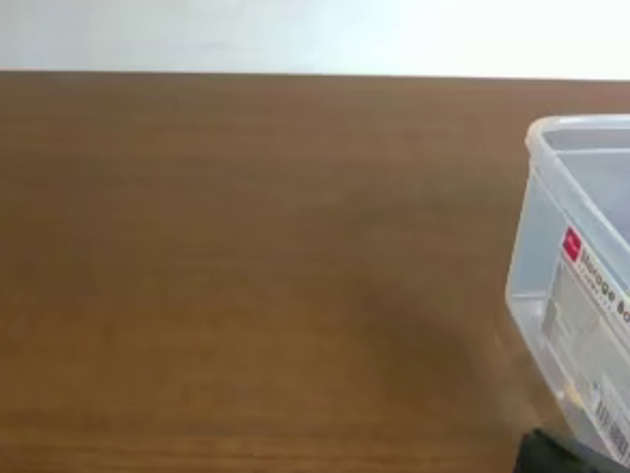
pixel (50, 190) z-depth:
17.5 in.
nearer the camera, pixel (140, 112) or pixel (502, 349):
Pixel (502, 349).
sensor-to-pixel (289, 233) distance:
16.8 in.
